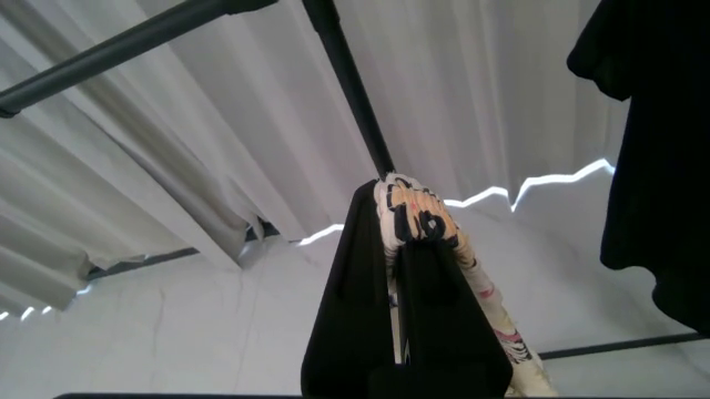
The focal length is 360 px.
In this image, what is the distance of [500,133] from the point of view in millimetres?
1204

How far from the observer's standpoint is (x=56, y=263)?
6.096 feet

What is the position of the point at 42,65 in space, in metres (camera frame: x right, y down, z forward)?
(-0.897, -0.398, 1.032)

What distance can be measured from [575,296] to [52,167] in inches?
75.43

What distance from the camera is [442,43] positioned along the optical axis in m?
1.02

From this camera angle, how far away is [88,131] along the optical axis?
45.81 inches

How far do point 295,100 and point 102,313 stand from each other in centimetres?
155.1

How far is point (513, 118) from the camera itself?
1.18m

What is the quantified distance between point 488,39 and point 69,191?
166.2 cm

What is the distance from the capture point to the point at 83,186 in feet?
4.76

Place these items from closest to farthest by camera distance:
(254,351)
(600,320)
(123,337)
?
(600,320) → (254,351) → (123,337)

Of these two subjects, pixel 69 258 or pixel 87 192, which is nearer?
pixel 87 192

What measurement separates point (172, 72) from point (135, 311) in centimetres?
124.4

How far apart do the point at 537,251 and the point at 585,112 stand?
48.4cm

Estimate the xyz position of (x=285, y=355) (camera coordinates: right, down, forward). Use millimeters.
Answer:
(-241, 556, 1308)

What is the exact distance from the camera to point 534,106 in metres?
1.17

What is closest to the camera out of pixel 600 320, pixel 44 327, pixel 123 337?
pixel 600 320

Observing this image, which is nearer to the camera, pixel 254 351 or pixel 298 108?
pixel 298 108

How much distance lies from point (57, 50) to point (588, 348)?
1744 millimetres

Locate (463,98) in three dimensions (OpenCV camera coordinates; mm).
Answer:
(358, -337, 1158)

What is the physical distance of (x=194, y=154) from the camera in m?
1.32

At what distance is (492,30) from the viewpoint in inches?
38.13
